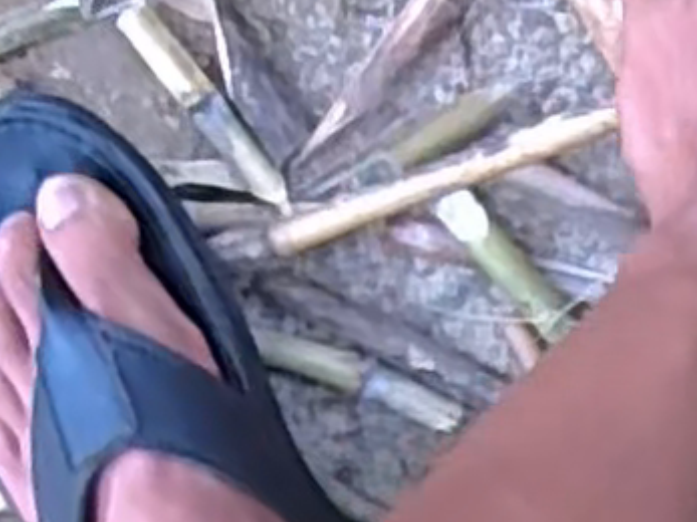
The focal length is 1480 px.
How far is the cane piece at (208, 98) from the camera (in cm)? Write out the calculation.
Edge pixels: (125, 6), (290, 212)
Real size ≈ 9.8 cm
Size in pixels = sqrt((290 - 125)^2 + (212 - 6)^2) = 264 px
Distance = focal length * real size / size in pixels = 1480 * 9.8 / 264 = 54.9 cm
